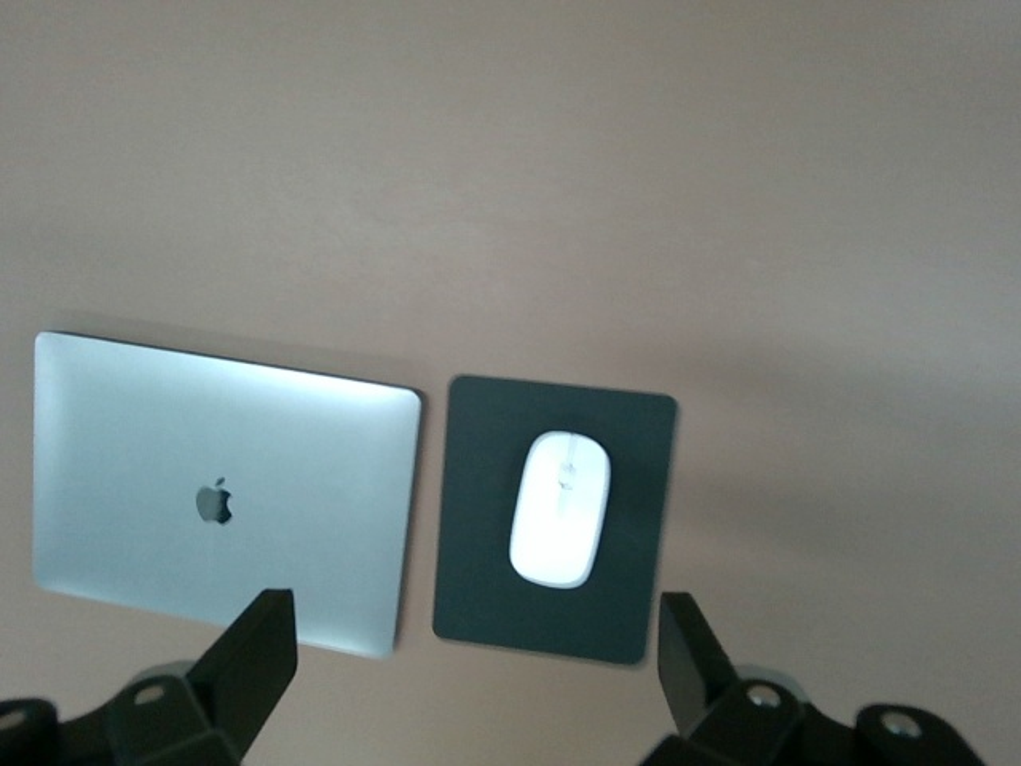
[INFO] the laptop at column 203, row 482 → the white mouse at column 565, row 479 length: 273 mm.
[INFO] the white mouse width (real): 60 mm.
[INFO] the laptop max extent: 302 mm.
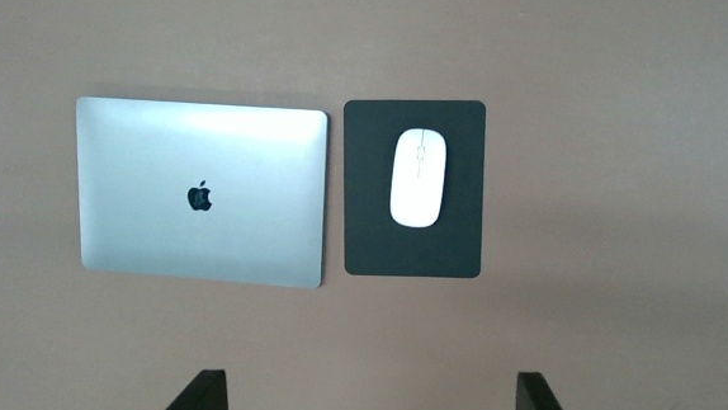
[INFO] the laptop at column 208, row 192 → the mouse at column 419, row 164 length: 252 mm.
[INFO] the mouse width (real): 58 mm.
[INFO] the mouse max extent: 111 mm.
